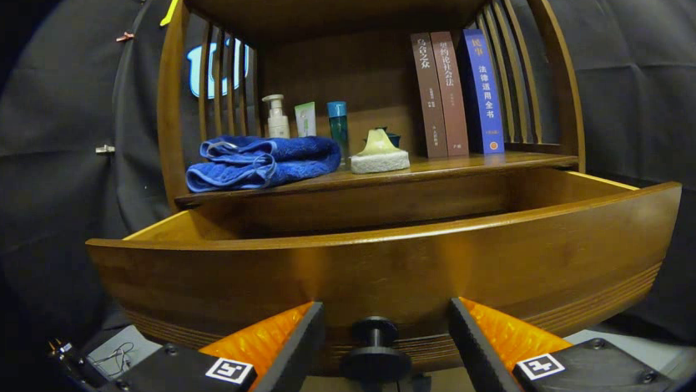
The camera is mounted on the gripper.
Input: Depth of the pulled-out drawer located at (387, 271) from the viewer?
Output: 0.139 metres.
Input: What's the depth of the spot at pixel (566, 164) in this frame?
Output: 0.252 metres.
Input: Estimate the true distance between the pulled-out drawer located at (387, 271) and the countertop located at (429, 170).
Output: 0.173 metres.
Input: In the actual world, the spot at pixel (566, 164) is how far from the spot at pixel (498, 92)?
Output: 0.249 metres.
Input: Check which of the countertop located at (429, 170) and the spot at pixel (342, 341) is farther from the camera.
Output: The countertop located at (429, 170).
Input: Which is closest to the camera between the spot at pixel (411, 269) and the spot at pixel (505, 80)?
Output: The spot at pixel (411, 269).
